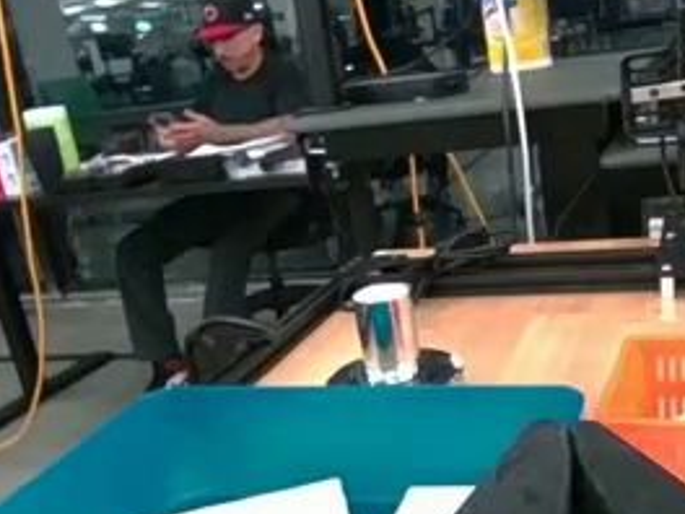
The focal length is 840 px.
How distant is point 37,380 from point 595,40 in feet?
7.545

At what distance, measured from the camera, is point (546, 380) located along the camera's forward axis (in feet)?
1.894

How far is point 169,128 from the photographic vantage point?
2.635 metres

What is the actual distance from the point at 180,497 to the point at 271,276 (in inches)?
105.51

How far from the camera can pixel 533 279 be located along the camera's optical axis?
0.763 m

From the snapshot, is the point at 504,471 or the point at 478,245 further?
the point at 478,245

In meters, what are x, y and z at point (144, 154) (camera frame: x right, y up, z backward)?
(-0.553, 0.288, -2.540)

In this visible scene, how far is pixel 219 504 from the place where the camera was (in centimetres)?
49.0

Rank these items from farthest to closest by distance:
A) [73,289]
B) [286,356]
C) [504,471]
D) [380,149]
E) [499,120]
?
[73,289], [380,149], [499,120], [286,356], [504,471]

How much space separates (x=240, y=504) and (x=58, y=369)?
302.1cm

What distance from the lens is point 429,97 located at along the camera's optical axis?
1203mm

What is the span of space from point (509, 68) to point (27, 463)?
2.041 meters

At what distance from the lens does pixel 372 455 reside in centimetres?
45.3

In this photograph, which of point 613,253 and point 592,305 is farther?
point 613,253

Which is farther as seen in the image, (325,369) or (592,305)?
(592,305)

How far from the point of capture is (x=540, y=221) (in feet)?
3.540

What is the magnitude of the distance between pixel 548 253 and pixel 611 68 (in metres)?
0.503

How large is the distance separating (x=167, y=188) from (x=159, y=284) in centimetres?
65.6

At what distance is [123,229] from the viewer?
2.907 meters

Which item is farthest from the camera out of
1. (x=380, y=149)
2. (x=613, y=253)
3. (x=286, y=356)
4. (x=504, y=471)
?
(x=380, y=149)

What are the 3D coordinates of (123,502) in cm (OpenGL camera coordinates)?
(-11.5, -13.2, -46.0)

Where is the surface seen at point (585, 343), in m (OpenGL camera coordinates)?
(0.188, -0.067, -0.628)

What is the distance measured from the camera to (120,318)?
3.830 metres
